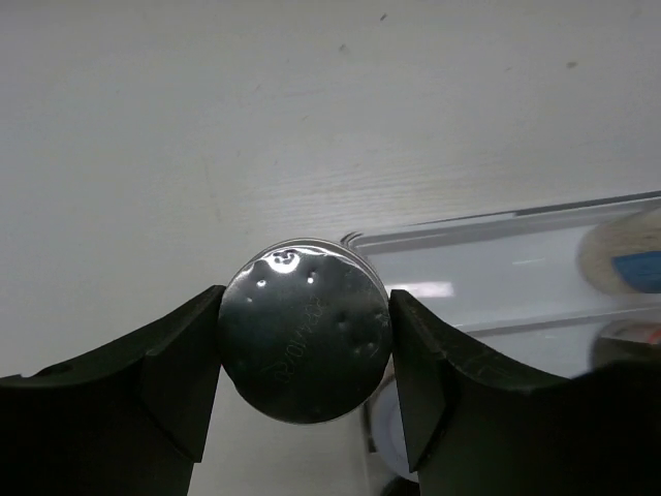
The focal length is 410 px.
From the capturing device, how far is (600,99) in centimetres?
35.3

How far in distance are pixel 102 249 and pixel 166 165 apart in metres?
0.097

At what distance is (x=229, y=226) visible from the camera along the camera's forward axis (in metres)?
0.366

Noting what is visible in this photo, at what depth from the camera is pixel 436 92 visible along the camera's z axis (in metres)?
0.366

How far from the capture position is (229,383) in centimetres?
34.8

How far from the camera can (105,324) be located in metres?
0.363

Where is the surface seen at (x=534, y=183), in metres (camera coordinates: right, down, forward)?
(0.183, -0.059, 0.349)

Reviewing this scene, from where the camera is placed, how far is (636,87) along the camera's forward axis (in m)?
0.352

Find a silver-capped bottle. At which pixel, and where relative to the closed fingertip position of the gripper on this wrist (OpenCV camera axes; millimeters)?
(306,330), offset (0, 7, -26)

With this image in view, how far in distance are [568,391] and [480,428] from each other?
0.078 feet

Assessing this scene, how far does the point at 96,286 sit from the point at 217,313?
0.293 meters

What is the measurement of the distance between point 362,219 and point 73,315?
276mm

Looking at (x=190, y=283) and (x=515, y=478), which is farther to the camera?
(x=190, y=283)

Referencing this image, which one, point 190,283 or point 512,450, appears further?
point 190,283

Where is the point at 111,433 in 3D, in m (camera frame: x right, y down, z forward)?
(-0.036, 0.031, 0.069)

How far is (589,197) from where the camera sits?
343mm

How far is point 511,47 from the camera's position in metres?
0.366

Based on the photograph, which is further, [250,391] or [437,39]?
[437,39]
